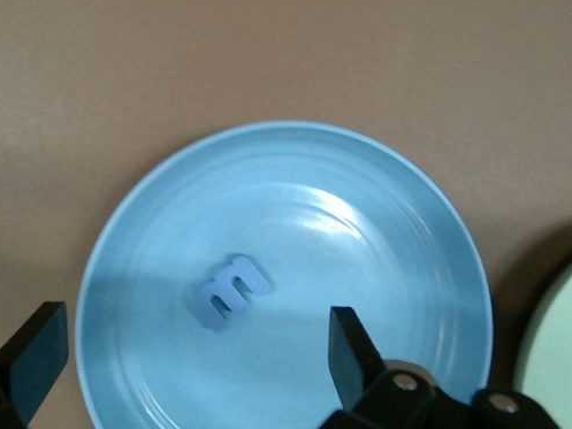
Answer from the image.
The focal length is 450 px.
Query: what's the forward distance to the shared round blue plate near x=409, y=258 from the fingertips along the tool axis
Result: Approx. 6 centimetres.
Query: If the jaws kept going straight ahead, would they pass within 5 centimetres of the shared round blue plate near x=409, y=258?
Result: No
